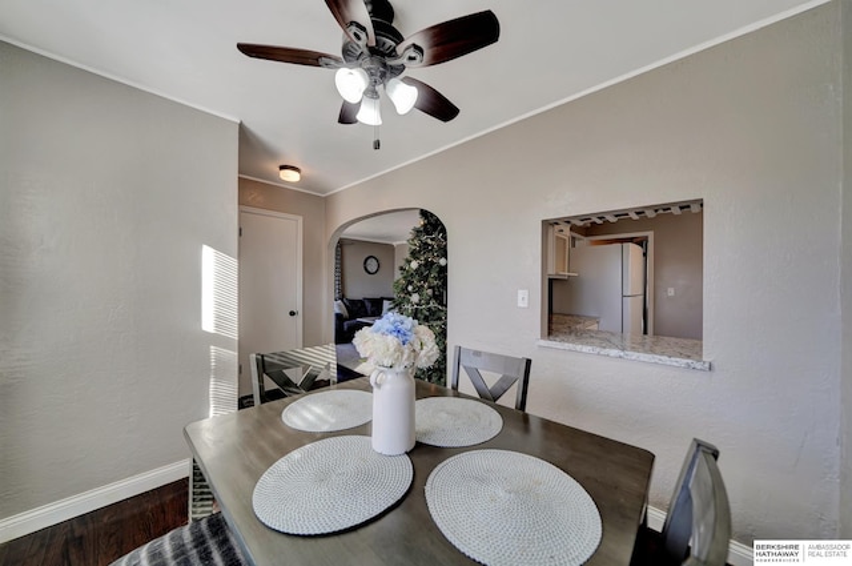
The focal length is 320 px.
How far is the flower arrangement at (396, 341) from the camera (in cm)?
102.6
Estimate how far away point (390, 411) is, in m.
1.000
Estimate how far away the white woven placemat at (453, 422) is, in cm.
123.6
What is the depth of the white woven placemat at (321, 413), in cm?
133.1
